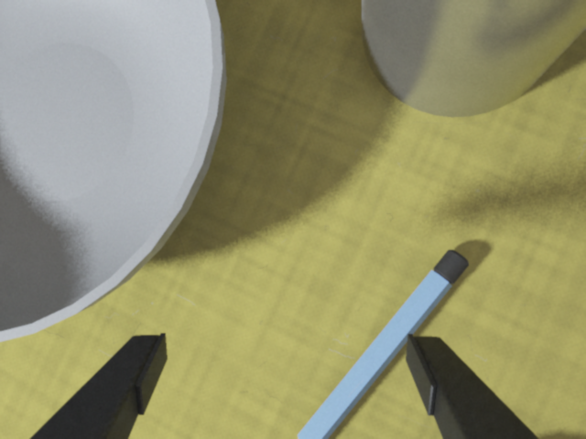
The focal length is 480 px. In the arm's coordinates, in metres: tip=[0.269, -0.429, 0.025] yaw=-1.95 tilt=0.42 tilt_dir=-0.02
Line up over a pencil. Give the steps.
Pencil: at (385, 347)
Where the gripper would land: (311, 320)
Error right in the image ≈ 0.028 m
Error up in the image ≈ -0.007 m
Image right, in the arm's axes = (cos(yaw), sin(yaw)) = (cos(-1.95), sin(-1.95)) = (-0.370, -0.929)
Image up, in the arm's axes = (-sin(yaw), cos(yaw)) = (0.929, -0.370)
Move = error right × image right + error up × image up = 0.028 × (-0.370, -0.929) + (-0.007) × (0.929, -0.370) = (-0.017, -0.023) m
Target = tip + move = (0.269, -0.429) + (-0.017, -0.023) = (0.252, -0.452) m
Distance to move = √((-0.017)² + (-0.023)²) = 0.029 m
Lined up to begin with (within 0.02 m)? 0.029 ≥ 0.02, so no
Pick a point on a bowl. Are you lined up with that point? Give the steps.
Bowl: at (98, 144)
Where the gripper would land: (311, 320)
Error right in the image ≈ -0.087 m
Error up in the image ≈ 0.070 m
Image right, in the arm's axes = (cos(yaw), sin(yaw)) = (cos(-1.95), sin(-1.95)) = (-0.370, -0.929)
Image up, in the arm's axes = (-sin(yaw), cos(yaw)) = (0.929, -0.370)
Move = error right × image right + error up × image up = -0.087 × (-0.370, -0.929) + 0.070 × (0.929, -0.370) = (0.097, 0.055) m
Target = tip + move = (0.269, -0.429) + (0.097, 0.055) = (0.366, -0.374) m
Distance to move = √(0.097² + 0.055²) = 0.112 m
Lined up (within 0.02 m)? 0.112 ≥ 0.02, so no
